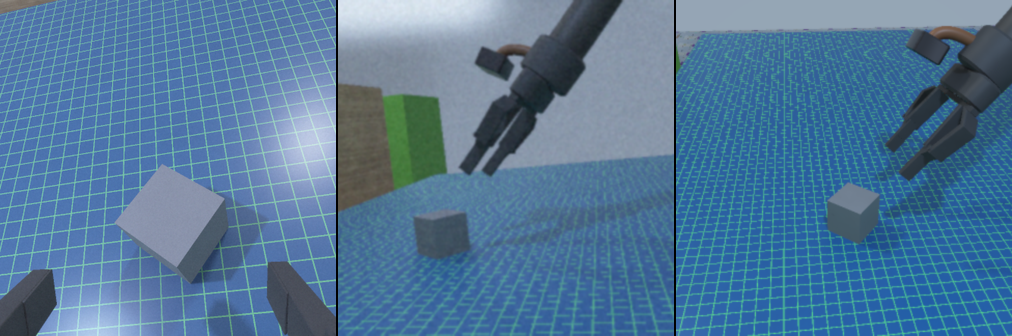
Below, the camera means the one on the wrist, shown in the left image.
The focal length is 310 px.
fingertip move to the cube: 5 millimetres right, 2 millimetres up, 63 millimetres forward
